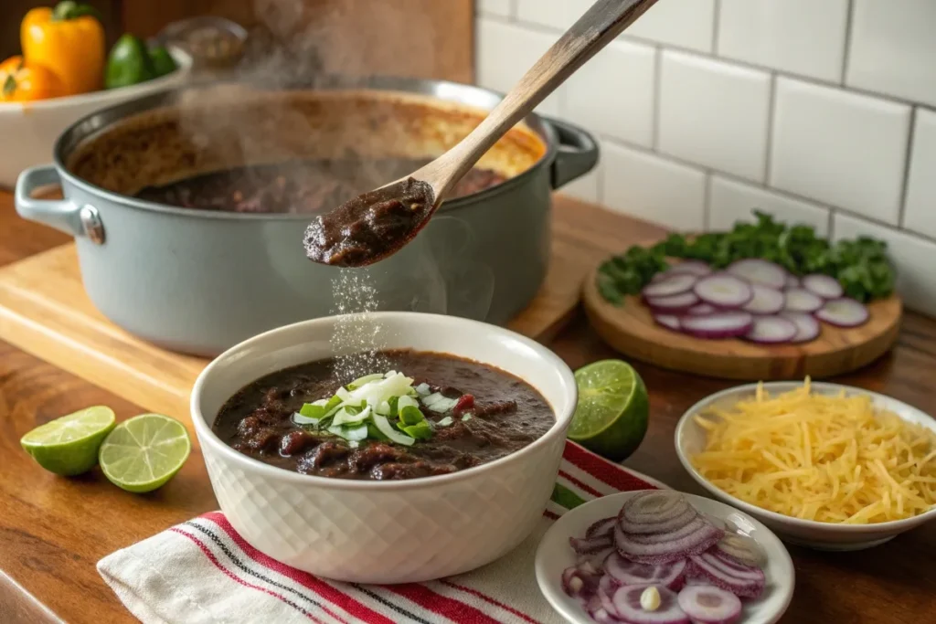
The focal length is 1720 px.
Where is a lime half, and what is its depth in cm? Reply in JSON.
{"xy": [611, 408], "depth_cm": 89.3}
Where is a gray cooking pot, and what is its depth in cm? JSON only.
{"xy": [264, 250], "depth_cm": 92.5}
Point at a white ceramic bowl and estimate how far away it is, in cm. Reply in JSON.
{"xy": [396, 506], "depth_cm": 75.6}
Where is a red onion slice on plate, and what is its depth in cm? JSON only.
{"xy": [644, 572], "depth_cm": 76.4}
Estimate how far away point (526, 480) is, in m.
0.778
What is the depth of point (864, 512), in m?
0.808
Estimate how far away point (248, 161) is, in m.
1.214
